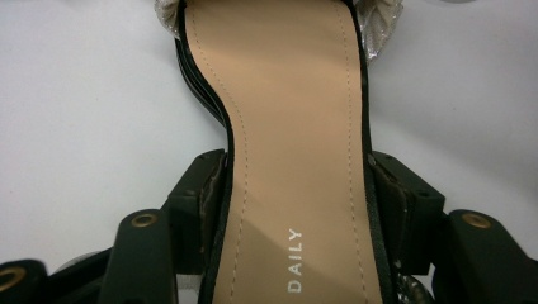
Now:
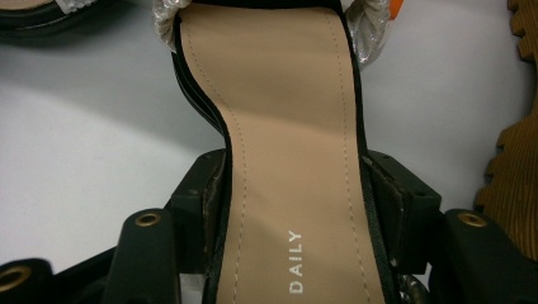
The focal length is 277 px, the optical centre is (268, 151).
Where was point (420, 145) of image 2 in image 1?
[524, 89]
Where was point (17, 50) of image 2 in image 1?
out of view
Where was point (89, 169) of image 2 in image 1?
[163, 63]
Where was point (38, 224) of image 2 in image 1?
[109, 110]
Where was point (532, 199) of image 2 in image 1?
out of view
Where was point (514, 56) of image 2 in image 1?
out of view
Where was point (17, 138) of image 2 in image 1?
[92, 23]
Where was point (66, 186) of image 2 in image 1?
[139, 77]
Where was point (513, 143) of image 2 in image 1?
out of view
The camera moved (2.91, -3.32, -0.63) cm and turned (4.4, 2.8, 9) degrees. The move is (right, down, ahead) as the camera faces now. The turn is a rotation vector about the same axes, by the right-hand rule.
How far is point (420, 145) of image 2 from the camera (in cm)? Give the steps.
Match in image 1: (524, 89)
Lens distortion: small
Corrected for the turn = (524, 89) rotated by (-4.4, -2.8, -9) degrees = (485, 77)
Shift in y = 77 − 145 = -68 px
Pixels from centre = 77 − 151 = -74 px
Depth = (focal length × move down − pixels from centre × move ahead) / shift = (277 × (-3.32) − (-74) × (-0.63)) / (-68) = (-919.64 − 46.62) / (-68) = -966.26 / (-68) = 14.2 cm
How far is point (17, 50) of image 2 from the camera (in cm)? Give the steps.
Match in image 1: out of view, so can't triangulate
Depth ≈ 16.7 cm
